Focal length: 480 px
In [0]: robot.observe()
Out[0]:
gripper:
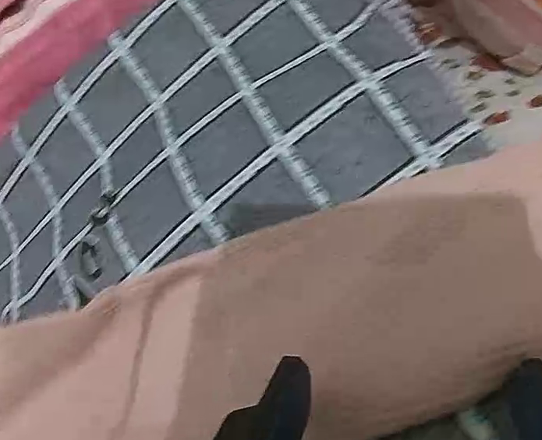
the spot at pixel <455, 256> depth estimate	13.0 centimeters
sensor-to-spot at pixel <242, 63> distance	21.8 centimeters
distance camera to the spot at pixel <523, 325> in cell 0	10.8 centimeters
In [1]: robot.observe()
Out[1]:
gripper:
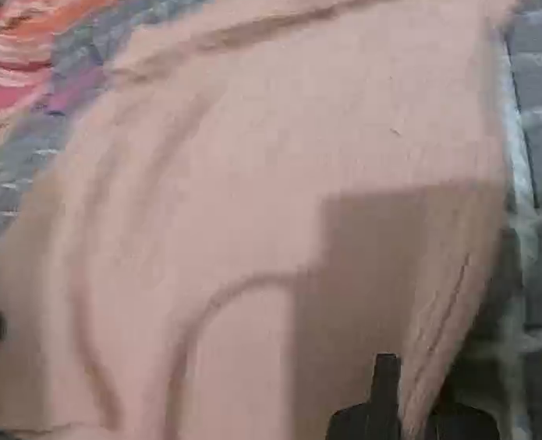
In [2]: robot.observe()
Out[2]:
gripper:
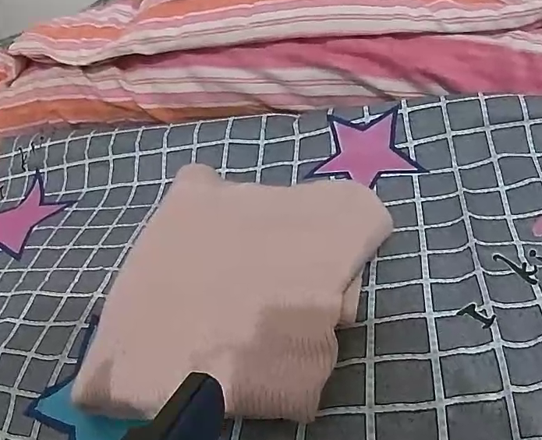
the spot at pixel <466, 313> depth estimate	30.9 centimeters
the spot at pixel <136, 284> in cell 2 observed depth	35.8 centimeters
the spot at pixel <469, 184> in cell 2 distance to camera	43.6 centimeters
